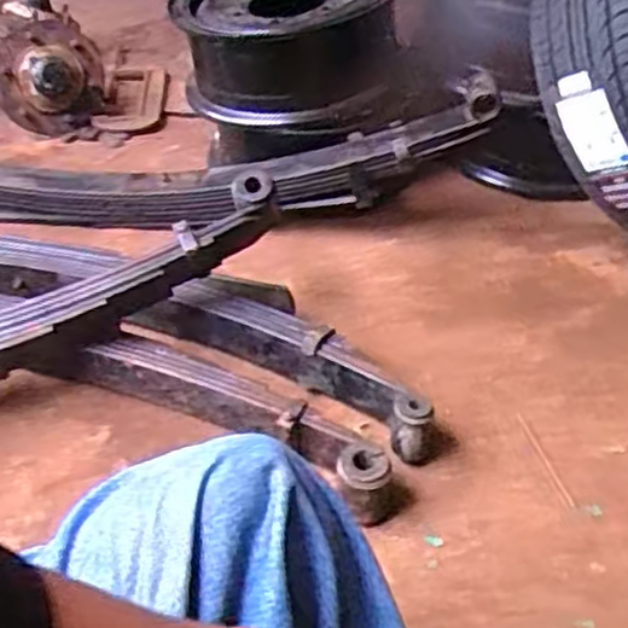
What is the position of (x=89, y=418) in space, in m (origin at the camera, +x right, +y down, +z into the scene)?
(-0.311, 0.145, 1.132)

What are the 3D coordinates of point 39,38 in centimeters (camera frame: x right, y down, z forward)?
(-55.9, -56.1, 159.6)

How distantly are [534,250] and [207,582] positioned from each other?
1.034 metres

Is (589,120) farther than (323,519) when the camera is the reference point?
Yes

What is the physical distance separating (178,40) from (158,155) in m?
0.450

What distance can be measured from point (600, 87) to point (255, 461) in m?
0.801

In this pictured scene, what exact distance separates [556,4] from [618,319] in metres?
0.477

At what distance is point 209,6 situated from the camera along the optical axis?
56.49 inches

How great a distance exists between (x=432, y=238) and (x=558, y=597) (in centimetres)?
64.5

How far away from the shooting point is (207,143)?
1620 millimetres

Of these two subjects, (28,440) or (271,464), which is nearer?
(271,464)

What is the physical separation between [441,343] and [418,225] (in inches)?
11.40

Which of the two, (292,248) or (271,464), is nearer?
(271,464)

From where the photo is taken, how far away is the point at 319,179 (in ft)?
4.401

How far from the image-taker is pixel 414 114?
1345 mm

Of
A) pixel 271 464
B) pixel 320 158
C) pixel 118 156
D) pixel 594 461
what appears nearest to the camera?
pixel 271 464

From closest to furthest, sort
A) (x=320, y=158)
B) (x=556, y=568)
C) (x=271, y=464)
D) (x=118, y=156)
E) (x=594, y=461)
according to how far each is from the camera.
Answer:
(x=271, y=464) < (x=556, y=568) < (x=594, y=461) < (x=320, y=158) < (x=118, y=156)

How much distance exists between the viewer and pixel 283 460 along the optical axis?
55.7cm

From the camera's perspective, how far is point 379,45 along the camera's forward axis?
1.336 metres

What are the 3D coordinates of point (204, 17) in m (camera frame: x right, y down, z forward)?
(-0.193, -0.527, 1.412)

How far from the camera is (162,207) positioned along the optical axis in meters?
1.391

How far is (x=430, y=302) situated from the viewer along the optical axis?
1285mm

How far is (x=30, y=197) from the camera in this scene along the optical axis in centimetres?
141.9
